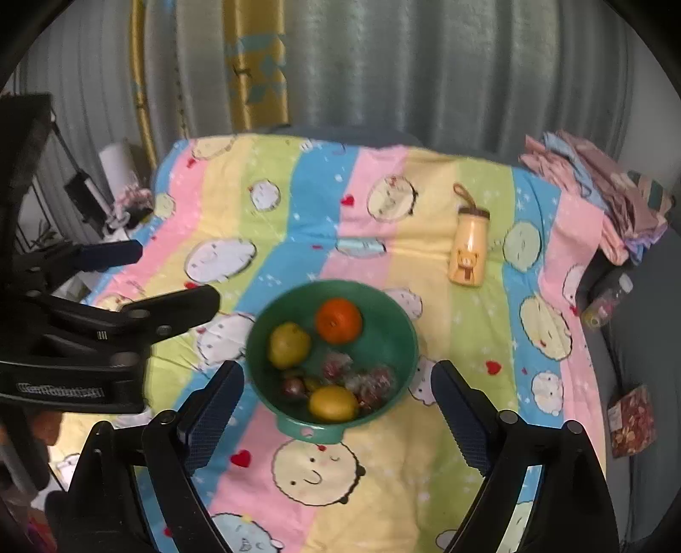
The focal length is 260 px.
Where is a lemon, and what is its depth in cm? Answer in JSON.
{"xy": [333, 402], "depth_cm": 27.7}
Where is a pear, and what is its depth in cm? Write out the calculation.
Pixel: (290, 345)
Endpoints: (272, 364), (302, 329)
Size in pixels = sqrt((302 - 272)**2 + (364 - 329)**2) = 46 px
Actual size ~ 6.3 cm
Distance from the camera = focal length * actual size / size in pixels = 260 * 6.3 / 46 = 35.6 cm
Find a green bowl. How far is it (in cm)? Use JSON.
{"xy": [409, 340], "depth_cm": 30.7}
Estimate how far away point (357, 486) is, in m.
0.243
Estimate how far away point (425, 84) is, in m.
0.633
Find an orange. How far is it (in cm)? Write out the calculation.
Pixel: (339, 320)
Endpoints: (314, 321), (362, 321)
Size in pixels = 362 - 314 = 48 px
Actual size ~ 6.8 cm
Distance from the camera = focal length * actual size / size in pixels = 260 * 6.8 / 48 = 36.8 cm
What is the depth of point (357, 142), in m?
0.501
